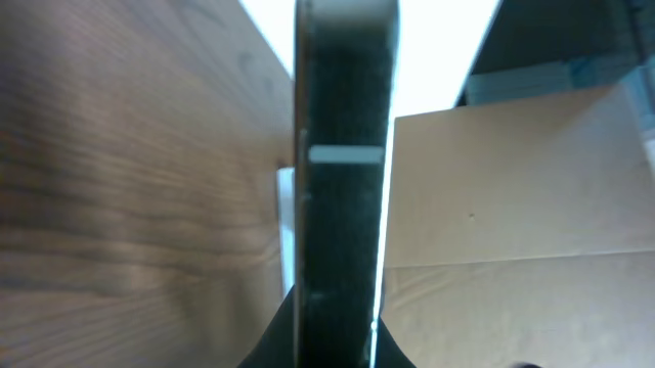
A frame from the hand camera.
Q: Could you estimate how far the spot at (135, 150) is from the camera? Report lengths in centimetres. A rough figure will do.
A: about 23 centimetres
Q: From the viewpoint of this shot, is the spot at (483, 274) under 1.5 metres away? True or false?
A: true
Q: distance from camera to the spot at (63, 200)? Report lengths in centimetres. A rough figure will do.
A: about 18 centimetres
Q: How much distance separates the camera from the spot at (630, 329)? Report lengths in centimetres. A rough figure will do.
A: about 75 centimetres
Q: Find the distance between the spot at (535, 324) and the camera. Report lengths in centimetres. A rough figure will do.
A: about 80 centimetres
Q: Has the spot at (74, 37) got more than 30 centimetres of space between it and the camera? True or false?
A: false
